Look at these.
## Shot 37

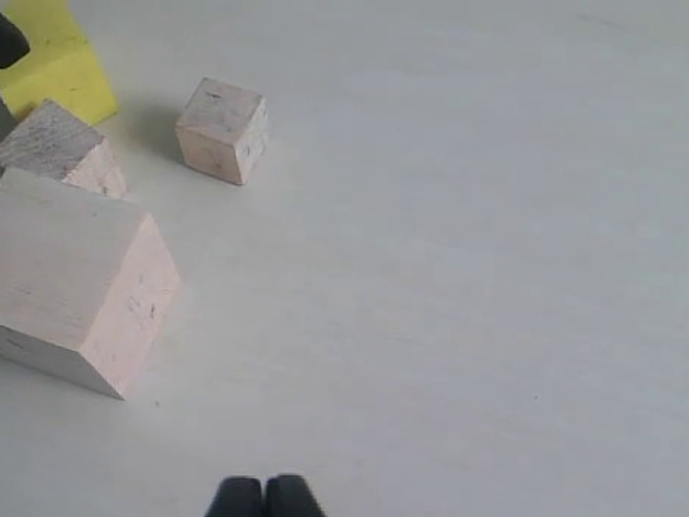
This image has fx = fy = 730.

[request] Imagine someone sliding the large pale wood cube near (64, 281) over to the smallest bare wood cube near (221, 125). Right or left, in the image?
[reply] right
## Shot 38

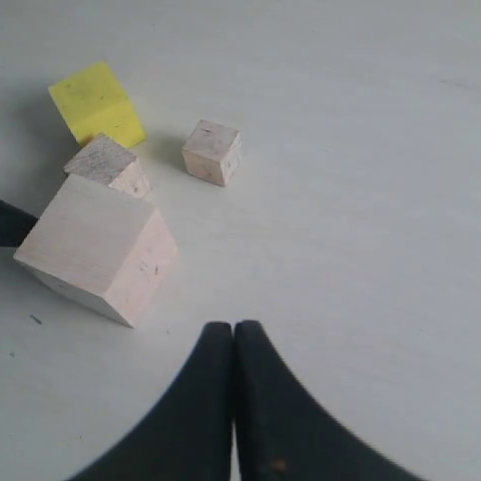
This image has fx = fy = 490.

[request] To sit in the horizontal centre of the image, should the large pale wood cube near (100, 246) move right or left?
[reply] right
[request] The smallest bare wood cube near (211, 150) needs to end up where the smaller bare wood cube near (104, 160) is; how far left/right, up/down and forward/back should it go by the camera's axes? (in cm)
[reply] 9 to the left / 1 down / 1 back
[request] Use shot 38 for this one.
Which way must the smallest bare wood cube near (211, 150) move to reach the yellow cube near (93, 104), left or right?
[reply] left
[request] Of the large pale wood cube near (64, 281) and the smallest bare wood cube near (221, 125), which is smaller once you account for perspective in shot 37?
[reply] smallest bare wood cube
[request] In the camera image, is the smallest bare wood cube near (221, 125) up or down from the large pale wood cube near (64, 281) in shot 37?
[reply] up
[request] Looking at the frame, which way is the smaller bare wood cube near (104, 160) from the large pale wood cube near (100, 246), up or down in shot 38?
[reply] up
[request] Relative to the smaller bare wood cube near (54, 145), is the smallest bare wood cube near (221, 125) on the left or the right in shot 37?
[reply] right
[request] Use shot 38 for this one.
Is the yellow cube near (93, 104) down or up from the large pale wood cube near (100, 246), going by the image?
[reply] up
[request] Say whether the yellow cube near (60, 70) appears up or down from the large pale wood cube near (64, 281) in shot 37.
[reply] up
